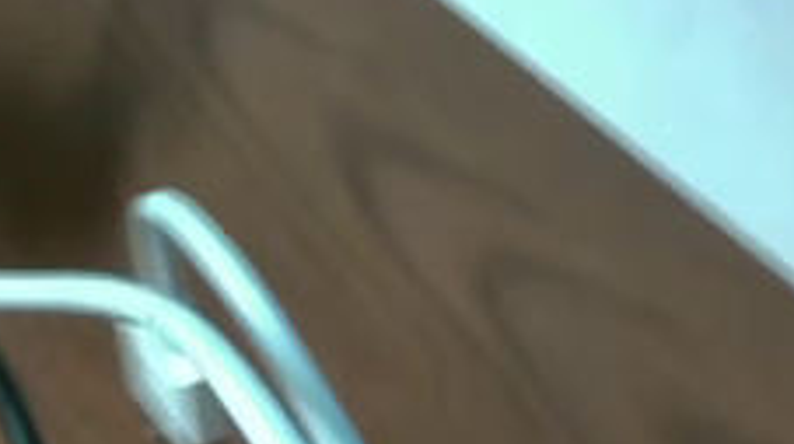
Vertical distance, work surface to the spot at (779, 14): 11cm
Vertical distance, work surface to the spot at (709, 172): 2cm
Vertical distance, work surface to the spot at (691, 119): 4cm
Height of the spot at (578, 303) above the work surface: 0cm
